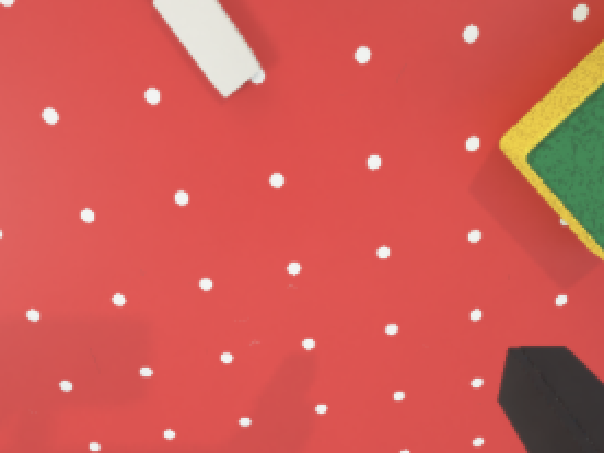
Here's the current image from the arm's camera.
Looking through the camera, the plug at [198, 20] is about 18.8 centimeters away.
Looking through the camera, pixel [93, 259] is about 22.0 centimeters away.
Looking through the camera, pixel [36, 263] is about 21.9 centimeters away.
